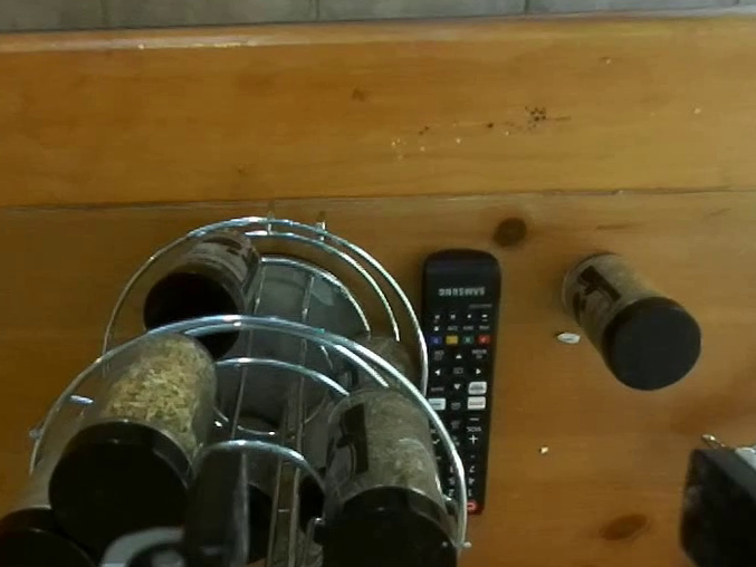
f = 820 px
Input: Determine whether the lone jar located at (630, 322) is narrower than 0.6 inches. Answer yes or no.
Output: No.
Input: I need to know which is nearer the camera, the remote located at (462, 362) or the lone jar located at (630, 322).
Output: lone jar
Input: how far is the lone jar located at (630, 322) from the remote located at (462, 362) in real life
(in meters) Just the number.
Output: 0.105
